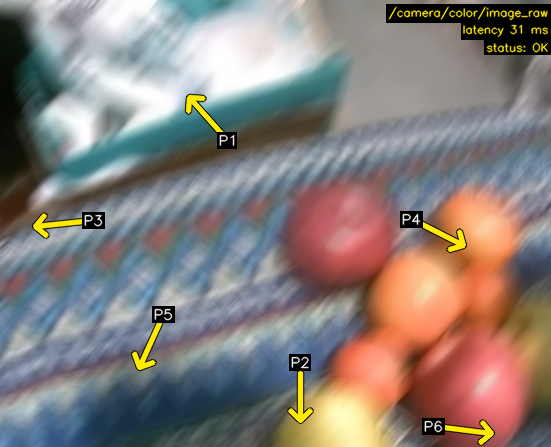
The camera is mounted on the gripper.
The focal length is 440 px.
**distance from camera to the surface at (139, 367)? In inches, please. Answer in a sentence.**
The camera is 9.5 inches from the surface at (139, 367).

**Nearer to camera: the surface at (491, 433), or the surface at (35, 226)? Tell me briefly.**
Closer: the surface at (491, 433)

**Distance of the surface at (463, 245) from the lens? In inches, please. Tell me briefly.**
Looks like 11.1 inches.

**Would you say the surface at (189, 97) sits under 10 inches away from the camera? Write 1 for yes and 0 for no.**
0

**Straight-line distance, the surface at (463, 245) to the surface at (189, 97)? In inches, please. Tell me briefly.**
Around 13.1 inches, point to point.

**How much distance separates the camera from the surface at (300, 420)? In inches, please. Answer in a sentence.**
It's about 7.4 inches away.

